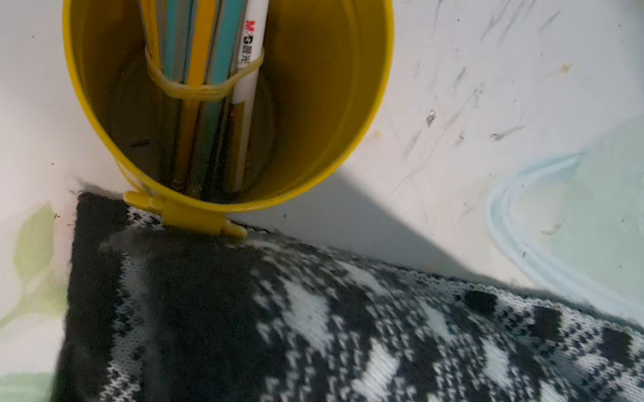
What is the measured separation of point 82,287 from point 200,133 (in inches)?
4.19

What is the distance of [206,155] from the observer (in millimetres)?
167

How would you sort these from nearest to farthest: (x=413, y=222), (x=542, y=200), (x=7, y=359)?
(x=7, y=359) < (x=413, y=222) < (x=542, y=200)

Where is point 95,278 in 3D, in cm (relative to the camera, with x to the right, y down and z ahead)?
(-11.5, 3.8, 19.6)

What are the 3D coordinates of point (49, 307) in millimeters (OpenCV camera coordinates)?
(-139, 53, 191)

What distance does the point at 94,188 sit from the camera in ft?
0.659

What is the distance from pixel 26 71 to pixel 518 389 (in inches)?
10.53

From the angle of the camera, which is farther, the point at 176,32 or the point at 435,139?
the point at 435,139

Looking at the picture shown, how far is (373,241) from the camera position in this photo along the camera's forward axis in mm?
257

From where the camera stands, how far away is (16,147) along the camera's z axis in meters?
0.187

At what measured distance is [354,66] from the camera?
0.474 ft

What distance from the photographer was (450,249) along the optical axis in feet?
0.903

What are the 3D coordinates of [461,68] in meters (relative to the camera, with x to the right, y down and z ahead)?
(0.077, -0.074, 0.282)

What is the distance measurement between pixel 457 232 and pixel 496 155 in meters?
0.050

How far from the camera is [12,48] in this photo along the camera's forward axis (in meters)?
0.187

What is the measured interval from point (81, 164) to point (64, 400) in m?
0.114

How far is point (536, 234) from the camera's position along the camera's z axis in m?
0.296

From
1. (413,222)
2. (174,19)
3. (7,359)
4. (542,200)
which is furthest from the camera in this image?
(542,200)

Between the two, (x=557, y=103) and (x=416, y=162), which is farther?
(x=557, y=103)

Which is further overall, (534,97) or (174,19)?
(534,97)

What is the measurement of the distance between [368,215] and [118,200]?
0.458ft

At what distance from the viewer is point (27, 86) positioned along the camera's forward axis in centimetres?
19.0

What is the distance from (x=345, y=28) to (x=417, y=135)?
0.434 feet
